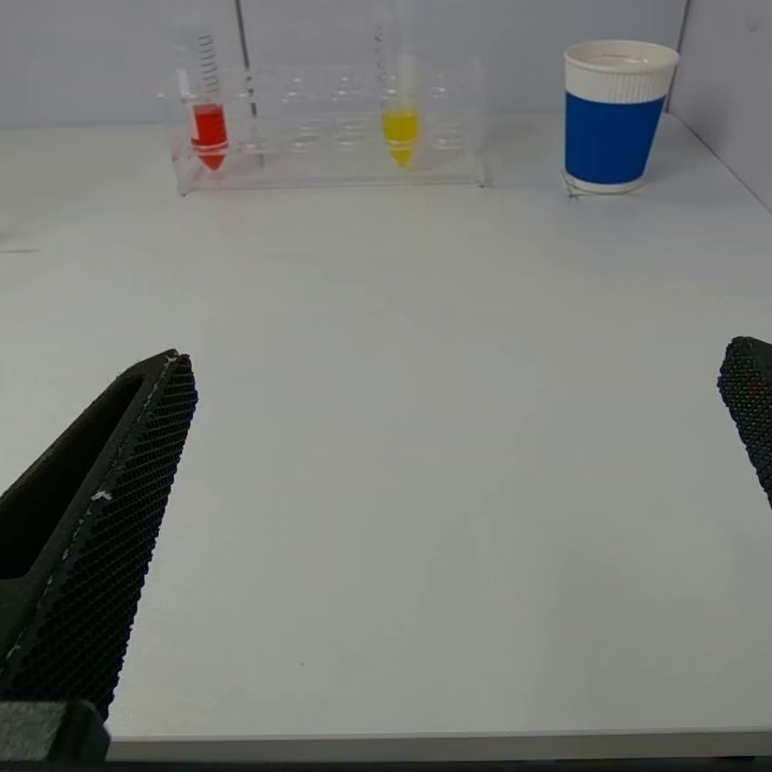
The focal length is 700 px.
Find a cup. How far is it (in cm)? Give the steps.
Pixel: (620, 71)
Endpoints: (566, 116), (659, 116)
Apparent span = 659 - 566 = 93 px
True span ≈ 6.3 cm
Depth = focal length · true span / apparent span = 700 · 6.3 / 93 = 47.4 cm
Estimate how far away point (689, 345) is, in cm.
36.8
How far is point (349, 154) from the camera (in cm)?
54.5
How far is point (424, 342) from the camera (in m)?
0.375
